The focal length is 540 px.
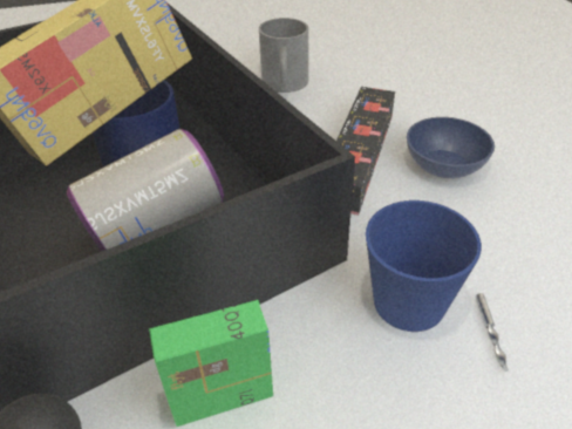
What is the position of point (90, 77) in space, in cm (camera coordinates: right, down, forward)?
(-17.5, -12.3, 49.5)

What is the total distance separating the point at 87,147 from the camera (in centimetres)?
64.4

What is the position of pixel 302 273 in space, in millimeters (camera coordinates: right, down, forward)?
(15, 52, 477)

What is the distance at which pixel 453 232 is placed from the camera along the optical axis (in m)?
0.440

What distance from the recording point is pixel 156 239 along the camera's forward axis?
0.362 metres

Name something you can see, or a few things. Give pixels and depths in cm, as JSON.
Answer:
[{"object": "cup", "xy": [420, 253], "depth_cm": 46.9}, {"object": "box", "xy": [366, 136], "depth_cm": 58.6}]

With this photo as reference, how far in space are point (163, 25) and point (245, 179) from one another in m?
0.175

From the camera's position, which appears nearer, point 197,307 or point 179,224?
point 179,224

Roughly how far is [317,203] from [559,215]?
0.916 ft

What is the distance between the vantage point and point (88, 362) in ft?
1.297

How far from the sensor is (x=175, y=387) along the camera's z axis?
35.7cm

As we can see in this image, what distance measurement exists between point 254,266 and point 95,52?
0.241m

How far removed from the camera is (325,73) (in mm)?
774

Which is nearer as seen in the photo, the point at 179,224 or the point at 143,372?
the point at 179,224

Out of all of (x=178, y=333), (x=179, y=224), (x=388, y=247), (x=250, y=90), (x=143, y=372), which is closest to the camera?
(x=178, y=333)

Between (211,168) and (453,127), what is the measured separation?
0.311m

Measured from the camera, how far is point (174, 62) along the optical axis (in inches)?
21.62

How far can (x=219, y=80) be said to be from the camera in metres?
0.589
